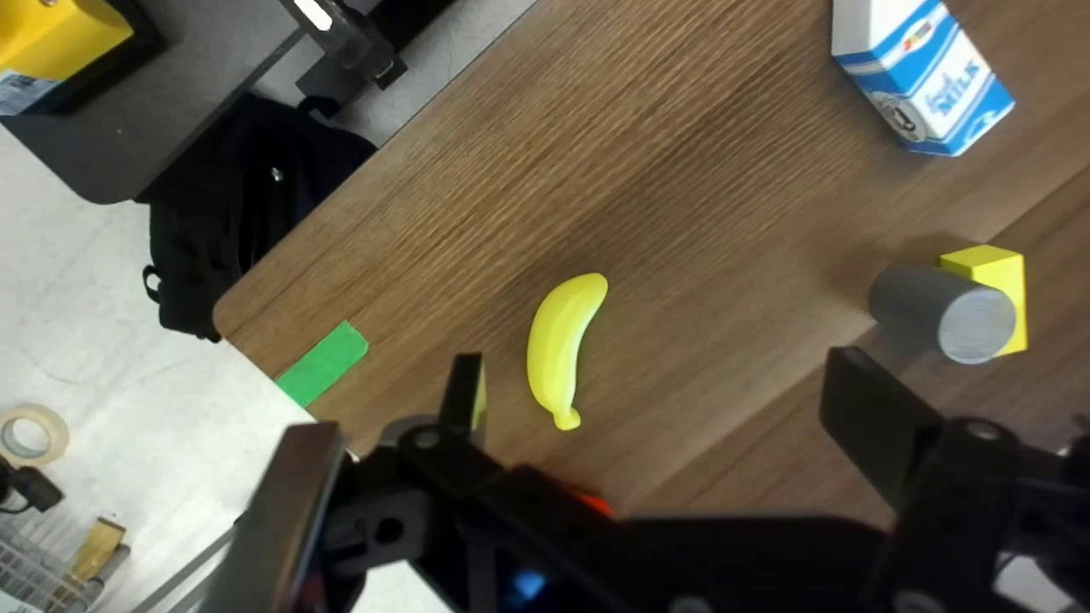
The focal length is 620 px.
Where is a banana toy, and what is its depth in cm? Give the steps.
Pixel: (565, 312)
Edges: (548, 410), (575, 276)
Size in pixels = √((575 − 548)² + (410 − 276)²) = 137 px
Physical size ≈ 8.2 cm
Depth = focal length × physical size / size in pixels = 620 × 8.2 / 137 = 37.1 cm
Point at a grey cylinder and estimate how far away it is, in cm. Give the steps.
Pixel: (943, 313)
Edges: (928, 348), (955, 275)
Size in pixels = √((955 − 928)² + (348 − 275)²) = 78 px
Physical size ≈ 4.5 cm
Depth = focal length × physical size / size in pixels = 620 × 4.5 / 78 = 35.8 cm
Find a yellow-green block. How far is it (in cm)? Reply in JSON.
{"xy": [989, 265], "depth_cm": 35.8}
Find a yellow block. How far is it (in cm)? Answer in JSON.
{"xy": [58, 37], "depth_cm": 29.2}
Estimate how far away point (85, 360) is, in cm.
110.6
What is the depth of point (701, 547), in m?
0.088
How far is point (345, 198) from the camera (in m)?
0.356
